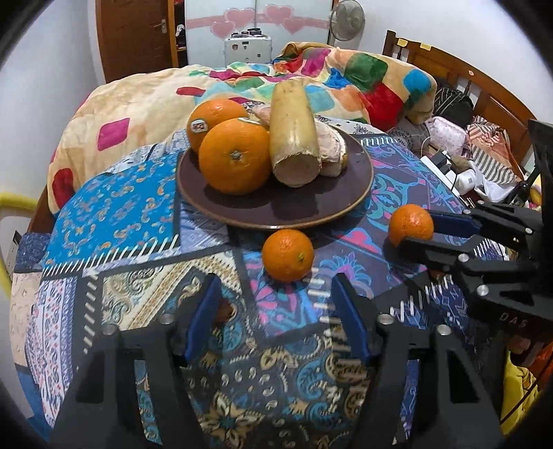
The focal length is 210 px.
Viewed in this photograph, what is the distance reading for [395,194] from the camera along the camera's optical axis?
0.20 meters

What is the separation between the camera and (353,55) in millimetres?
528

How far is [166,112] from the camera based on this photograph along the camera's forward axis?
1.256ft

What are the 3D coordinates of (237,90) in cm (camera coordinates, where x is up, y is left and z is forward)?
(36.0, 10.9, 49.2)

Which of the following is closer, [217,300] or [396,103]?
[217,300]

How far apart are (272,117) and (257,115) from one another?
51 millimetres

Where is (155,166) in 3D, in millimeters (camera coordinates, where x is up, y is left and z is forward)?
(68, 146, 218)

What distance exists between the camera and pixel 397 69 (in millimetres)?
434

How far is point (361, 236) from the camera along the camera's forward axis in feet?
0.53

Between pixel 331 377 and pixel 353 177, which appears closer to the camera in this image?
pixel 331 377

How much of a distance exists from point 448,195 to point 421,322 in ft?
0.59

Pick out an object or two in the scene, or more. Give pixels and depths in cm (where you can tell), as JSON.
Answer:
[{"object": "brown plate", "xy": [359, 180], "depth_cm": 18.3}, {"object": "colourful quilt", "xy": [241, 90]}, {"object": "tangerine", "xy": [287, 255], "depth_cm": 12.2}, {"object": "thick yellow stalk", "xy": [294, 131], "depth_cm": 13.2}, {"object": "small orange", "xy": [411, 221], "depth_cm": 12.6}]

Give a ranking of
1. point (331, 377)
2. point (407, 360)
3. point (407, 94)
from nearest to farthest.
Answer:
point (407, 360), point (331, 377), point (407, 94)

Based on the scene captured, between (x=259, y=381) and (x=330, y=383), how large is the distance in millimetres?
41

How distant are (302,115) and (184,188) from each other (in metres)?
0.11

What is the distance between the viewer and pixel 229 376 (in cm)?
9.7

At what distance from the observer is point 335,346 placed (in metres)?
0.11

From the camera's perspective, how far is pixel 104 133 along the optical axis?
13.50 inches
